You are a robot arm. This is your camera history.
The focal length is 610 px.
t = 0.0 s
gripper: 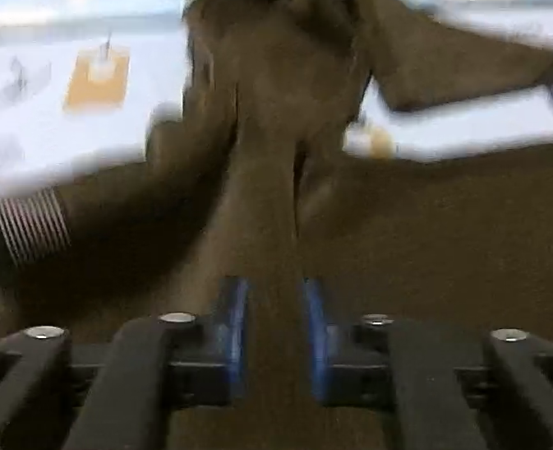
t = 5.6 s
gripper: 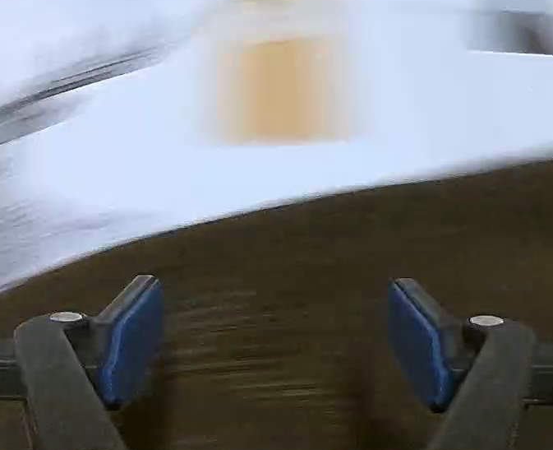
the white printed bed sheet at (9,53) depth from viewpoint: 31.0 cm
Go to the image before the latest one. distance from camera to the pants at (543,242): 40.2 cm
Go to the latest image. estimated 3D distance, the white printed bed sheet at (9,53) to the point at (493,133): 26.8 cm
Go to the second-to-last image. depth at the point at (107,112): 54.5 cm
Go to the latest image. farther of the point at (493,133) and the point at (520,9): the point at (520,9)
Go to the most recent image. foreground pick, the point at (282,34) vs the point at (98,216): the point at (98,216)
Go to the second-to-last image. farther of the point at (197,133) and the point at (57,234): the point at (197,133)
